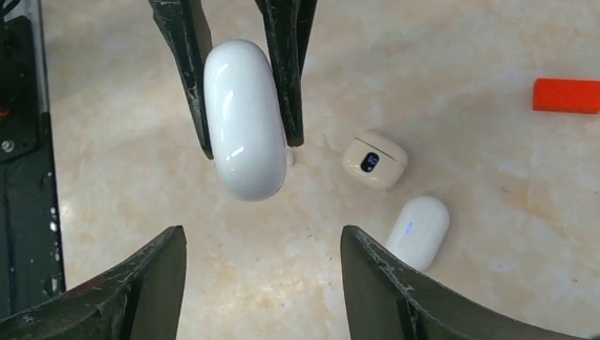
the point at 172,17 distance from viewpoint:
142 mm.
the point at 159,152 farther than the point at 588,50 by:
67 mm.
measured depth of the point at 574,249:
373 mm.
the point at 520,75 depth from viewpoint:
422 mm.
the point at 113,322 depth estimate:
78 mm.
